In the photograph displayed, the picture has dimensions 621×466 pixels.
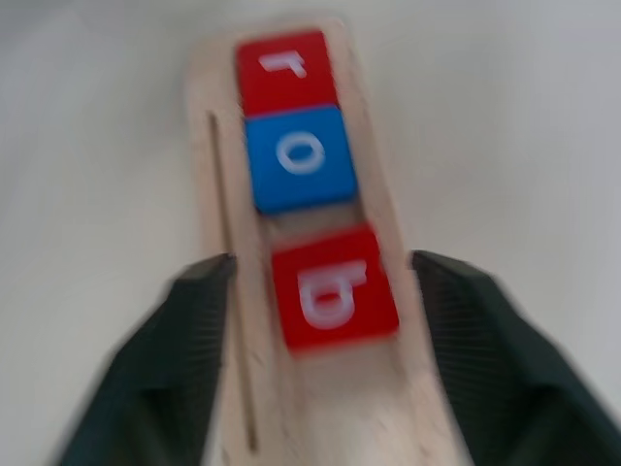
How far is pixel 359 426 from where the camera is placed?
0.102 meters

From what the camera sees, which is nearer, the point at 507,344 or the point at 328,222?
the point at 507,344

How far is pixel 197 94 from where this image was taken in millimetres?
126

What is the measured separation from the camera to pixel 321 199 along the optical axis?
0.107 meters

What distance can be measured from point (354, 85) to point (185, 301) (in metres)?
0.088

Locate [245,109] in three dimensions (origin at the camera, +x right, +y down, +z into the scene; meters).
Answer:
(-0.019, -0.038, 0.117)

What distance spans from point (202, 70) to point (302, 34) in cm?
3.5

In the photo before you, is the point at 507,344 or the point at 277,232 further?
the point at 277,232

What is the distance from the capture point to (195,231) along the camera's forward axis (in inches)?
4.87

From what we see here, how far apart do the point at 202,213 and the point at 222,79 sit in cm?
4.5

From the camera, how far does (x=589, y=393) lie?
0.061 meters

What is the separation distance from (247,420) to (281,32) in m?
0.126

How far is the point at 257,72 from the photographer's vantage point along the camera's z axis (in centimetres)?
11.8

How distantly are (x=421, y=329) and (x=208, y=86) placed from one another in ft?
0.329

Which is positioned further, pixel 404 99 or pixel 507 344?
pixel 404 99

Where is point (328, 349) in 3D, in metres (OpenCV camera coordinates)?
(0.006, 0.031, 0.102)

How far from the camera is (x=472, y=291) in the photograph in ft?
0.242

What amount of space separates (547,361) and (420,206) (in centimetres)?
6.6

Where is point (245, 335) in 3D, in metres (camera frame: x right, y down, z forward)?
(-0.017, 0.029, 0.107)

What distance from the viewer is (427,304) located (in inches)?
3.67

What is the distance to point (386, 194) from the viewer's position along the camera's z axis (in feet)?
0.376
